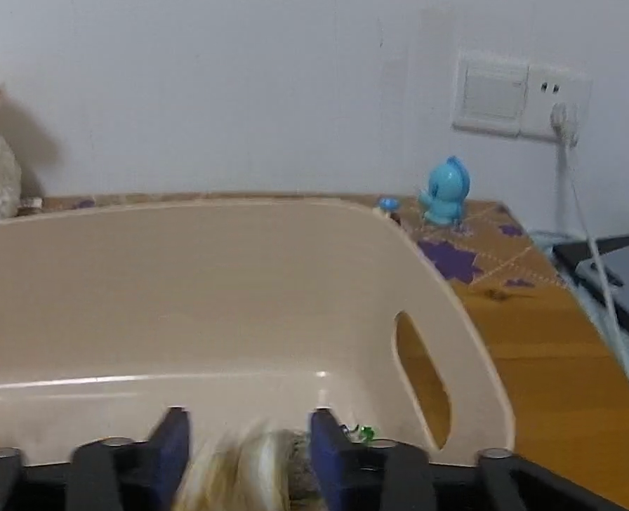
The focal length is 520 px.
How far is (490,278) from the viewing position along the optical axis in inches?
17.70

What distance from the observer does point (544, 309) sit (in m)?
0.410

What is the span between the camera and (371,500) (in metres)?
0.093

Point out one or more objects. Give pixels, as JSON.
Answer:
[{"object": "blurred yellow-and-white packet", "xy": [240, 491]}]

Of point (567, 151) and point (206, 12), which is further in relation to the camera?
point (567, 151)

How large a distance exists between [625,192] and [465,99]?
10.80 inches

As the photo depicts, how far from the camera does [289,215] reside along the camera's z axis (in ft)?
0.929

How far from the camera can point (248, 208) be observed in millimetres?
279

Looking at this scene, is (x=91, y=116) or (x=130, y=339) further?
(x=91, y=116)

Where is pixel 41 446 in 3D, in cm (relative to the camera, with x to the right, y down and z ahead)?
(-15.6, 10.9, 25.7)

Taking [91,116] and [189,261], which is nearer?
[189,261]

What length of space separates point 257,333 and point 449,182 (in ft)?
0.961

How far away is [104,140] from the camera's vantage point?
1.837 feet

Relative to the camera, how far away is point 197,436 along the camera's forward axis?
27.4 cm

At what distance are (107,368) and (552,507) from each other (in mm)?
288

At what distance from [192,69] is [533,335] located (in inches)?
16.66

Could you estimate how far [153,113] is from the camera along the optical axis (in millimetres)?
549

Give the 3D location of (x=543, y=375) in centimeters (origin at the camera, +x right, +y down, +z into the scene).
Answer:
(16.4, 8.1, 33.9)
